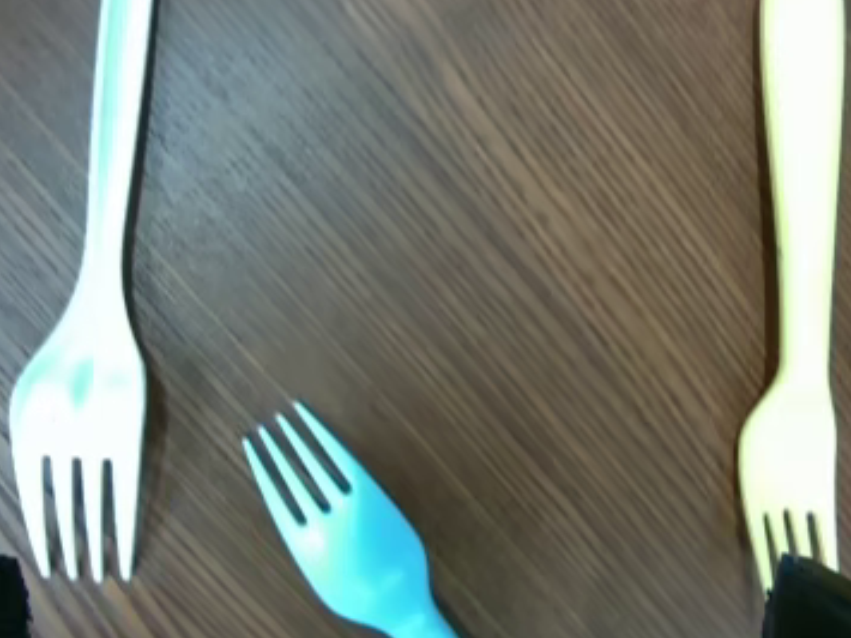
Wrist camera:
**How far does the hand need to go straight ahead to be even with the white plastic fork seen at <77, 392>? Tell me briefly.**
Looks like 7.7 cm.

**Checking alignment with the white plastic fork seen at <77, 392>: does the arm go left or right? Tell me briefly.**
Left, I think.

